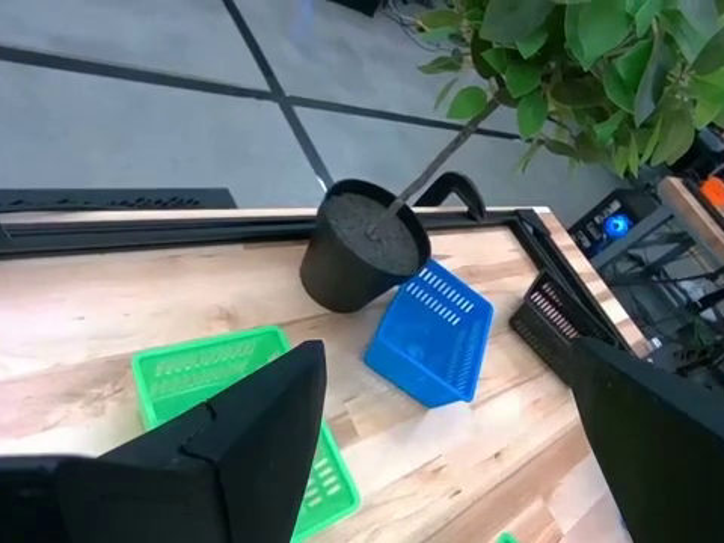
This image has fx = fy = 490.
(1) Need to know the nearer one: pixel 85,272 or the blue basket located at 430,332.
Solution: pixel 85,272
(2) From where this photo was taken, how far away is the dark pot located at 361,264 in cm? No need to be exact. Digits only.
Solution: 44
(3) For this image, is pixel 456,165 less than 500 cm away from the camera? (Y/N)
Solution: Y.
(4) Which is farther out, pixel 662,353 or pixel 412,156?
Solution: pixel 412,156
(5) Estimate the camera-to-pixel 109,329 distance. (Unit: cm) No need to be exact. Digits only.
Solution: 39
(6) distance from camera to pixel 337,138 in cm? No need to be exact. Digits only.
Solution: 237
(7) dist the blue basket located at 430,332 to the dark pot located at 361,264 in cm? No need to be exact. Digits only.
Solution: 17
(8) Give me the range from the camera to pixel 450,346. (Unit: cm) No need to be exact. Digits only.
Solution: 58
